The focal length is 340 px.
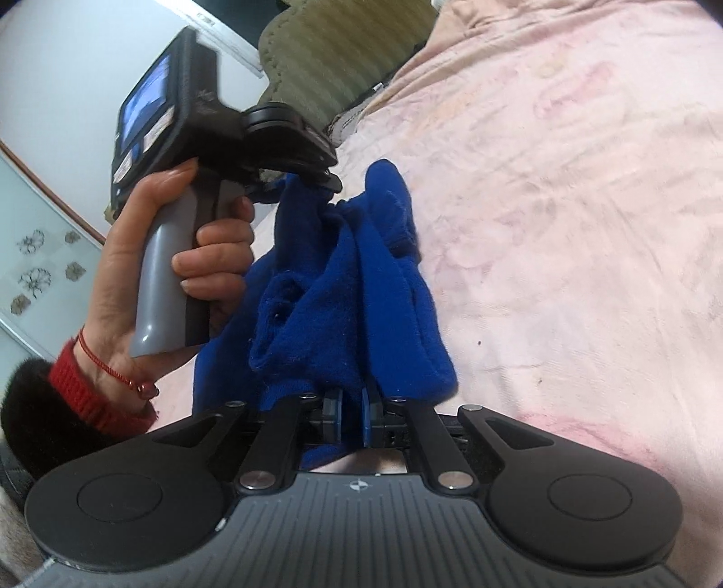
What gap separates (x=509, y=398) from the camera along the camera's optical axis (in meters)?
0.105

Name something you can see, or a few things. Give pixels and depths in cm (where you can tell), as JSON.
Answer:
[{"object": "blue sweater", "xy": [357, 289]}, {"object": "pink floral bed", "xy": [564, 226], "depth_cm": 12.6}]

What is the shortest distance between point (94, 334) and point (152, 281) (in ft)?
0.176

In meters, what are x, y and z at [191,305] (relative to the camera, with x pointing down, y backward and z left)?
(0.000, -0.168, 0.090)

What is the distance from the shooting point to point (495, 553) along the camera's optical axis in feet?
0.122

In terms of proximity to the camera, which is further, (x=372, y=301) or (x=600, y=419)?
(x=372, y=301)

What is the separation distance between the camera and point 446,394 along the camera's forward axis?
121mm

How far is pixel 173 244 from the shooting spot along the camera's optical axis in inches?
6.44

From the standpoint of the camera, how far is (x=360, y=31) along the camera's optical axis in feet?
3.608

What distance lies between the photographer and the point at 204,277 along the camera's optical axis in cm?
17.1

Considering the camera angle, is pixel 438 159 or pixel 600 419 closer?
pixel 600 419

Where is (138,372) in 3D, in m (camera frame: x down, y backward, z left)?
(0.039, -0.162, 0.126)

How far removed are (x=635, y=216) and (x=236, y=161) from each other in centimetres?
21.5

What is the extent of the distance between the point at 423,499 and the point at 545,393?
2.61 inches

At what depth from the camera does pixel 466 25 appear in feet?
1.506

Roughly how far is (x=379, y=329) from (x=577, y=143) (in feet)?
0.501

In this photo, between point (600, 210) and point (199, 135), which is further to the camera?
point (199, 135)

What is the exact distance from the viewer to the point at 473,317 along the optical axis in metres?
0.140
